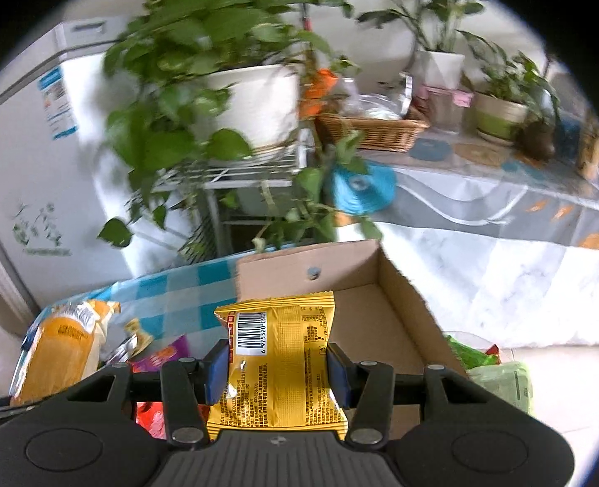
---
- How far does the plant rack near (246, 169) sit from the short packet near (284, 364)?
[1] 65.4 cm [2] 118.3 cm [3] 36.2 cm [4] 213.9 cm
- 3
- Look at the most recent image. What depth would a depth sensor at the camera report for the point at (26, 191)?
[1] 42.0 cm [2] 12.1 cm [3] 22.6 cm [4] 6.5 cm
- 1
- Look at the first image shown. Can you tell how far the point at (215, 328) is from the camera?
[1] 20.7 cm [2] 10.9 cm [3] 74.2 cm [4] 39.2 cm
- 4
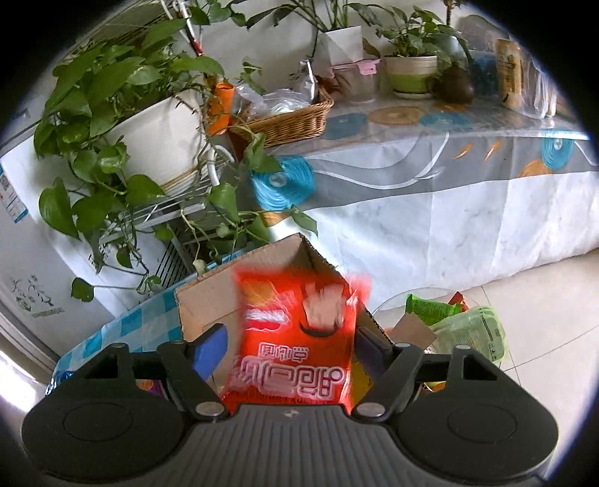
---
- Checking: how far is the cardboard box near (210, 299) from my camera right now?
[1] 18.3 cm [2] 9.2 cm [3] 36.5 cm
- 3
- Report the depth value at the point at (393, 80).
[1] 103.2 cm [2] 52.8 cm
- 2
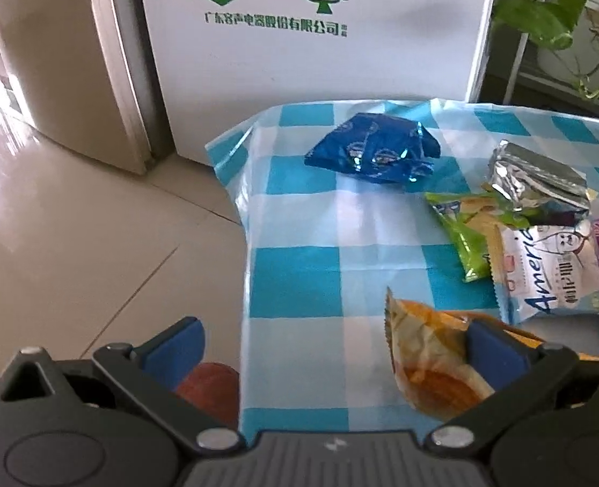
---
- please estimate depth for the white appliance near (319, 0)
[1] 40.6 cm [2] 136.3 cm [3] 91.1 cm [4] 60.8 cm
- 1
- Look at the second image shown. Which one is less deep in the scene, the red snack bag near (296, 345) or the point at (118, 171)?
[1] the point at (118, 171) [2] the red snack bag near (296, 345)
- 2
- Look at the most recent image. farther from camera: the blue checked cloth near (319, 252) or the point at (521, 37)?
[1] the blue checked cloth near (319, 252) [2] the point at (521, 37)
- 2
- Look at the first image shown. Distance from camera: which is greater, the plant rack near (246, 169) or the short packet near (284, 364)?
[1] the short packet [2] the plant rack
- 2
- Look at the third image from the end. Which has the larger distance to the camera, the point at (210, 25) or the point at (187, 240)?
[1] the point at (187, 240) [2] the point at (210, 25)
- 1
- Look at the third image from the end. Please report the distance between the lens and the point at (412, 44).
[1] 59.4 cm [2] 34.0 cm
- 1
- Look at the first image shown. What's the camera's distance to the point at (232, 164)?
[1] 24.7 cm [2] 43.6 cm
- 2
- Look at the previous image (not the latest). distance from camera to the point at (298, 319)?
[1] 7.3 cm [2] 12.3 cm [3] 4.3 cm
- 2
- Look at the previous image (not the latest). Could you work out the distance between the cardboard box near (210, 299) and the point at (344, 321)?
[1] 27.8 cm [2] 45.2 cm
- 1
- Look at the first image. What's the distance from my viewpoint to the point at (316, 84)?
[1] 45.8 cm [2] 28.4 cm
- 1
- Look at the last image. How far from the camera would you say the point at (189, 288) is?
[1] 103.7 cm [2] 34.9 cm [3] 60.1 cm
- 3
